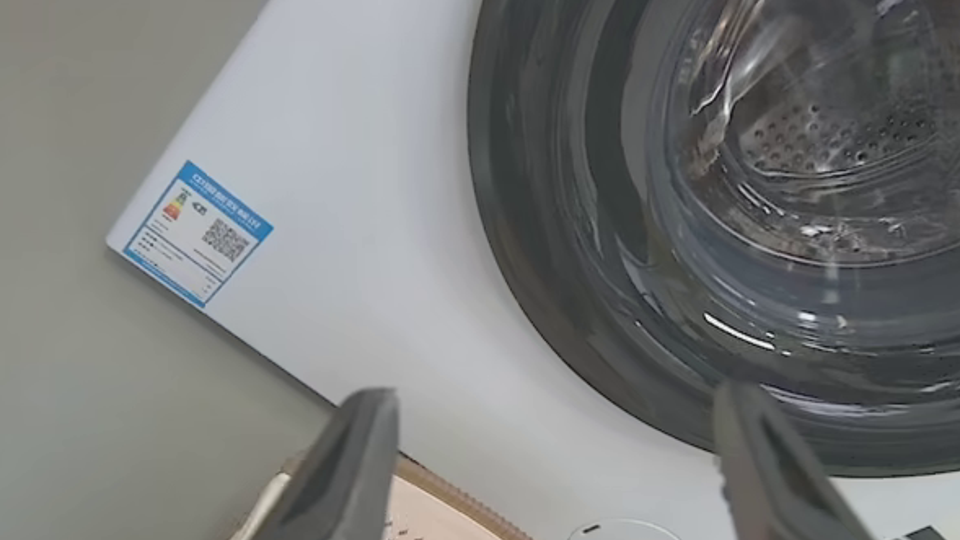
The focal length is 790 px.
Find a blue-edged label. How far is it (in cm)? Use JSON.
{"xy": [204, 232], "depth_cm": 54.2}
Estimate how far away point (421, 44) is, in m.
0.440
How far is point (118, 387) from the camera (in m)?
0.530
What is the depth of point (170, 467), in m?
0.528
